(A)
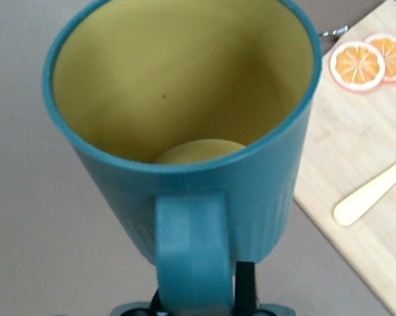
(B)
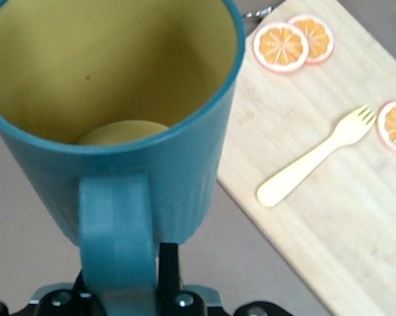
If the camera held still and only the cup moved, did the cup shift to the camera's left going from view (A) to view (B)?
yes
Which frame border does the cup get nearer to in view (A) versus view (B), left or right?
right
